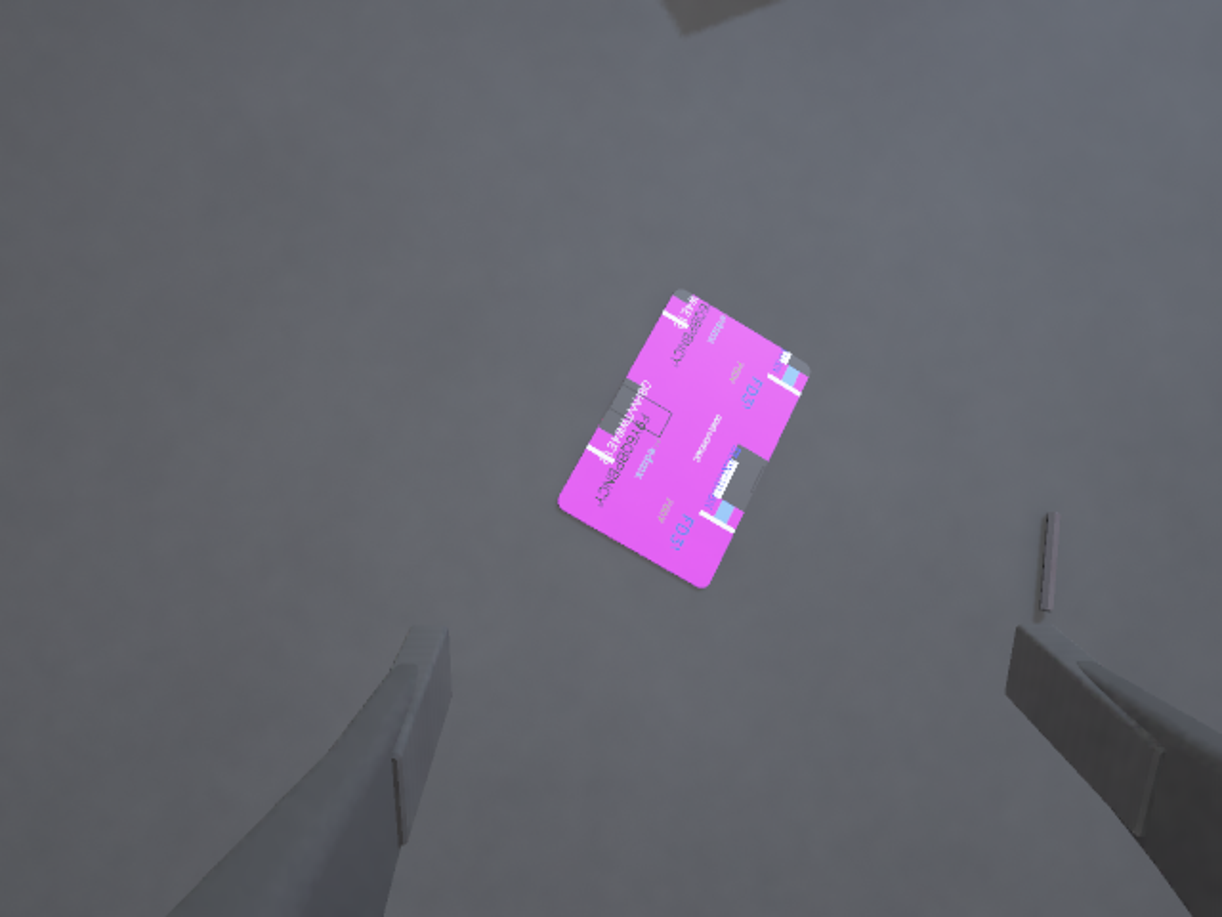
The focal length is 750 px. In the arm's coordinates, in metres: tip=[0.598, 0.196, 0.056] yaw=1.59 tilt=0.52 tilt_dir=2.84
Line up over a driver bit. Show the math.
Driver bit: at (1049, 562)
Spot straight below the gripper: (610, 644)
Offset right in the picture ≈ 0.153 m
Offset up in the picture ≈ 0.027 m
Picture right, in the arm's axes = (cos(yaw), sin(yaw)) = (cos(1.59), sin(1.59)) = (-0.019, 1.000)
Picture up, in the arm's axes = (-sin(yaw), cos(yaw)) = (-1.000, -0.019)
Move = offset right × picture right + offset up × picture up = 0.153 × (-0.019, 1.000) + 0.027 × (-1.000, -0.019) = (-0.030, 0.152) m
Goal = tip + move = (0.598, 0.196) + (-0.030, 0.152) = (0.568, 0.348) m
Distance to move = √((-0.030)² + 0.152²) = 0.155 m
Already lined up (within 0.02 m)? 0.155 ≥ 0.02, so no
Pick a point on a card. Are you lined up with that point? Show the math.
Card: at (686, 438)
Spot straight below the gripper: (610, 644)
Offset right in the picture ≈ 0.025 m
Offset up in the picture ≈ 0.065 m
Picture right, in the arm's axes = (cos(yaw), sin(yaw)) = (cos(1.59), sin(1.59)) = (-0.019, 1.000)
Picture up, in the arm's axes = (-sin(yaw), cos(yaw)) = (-1.000, -0.019)
Move = offset right × picture right + offset up × picture up = 0.025 × (-0.019, 1.000) + 0.065 × (-1.000, -0.019) = (-0.065, 0.024) m
Goal = tip + move = (0.598, 0.196) + (-0.065, 0.024) = (0.533, 0.220) m
Distance to move = √((-0.065)² + 0.024²) = 0.069 m
Lined up (within 0.02 m)? 0.069 ≥ 0.02, so no
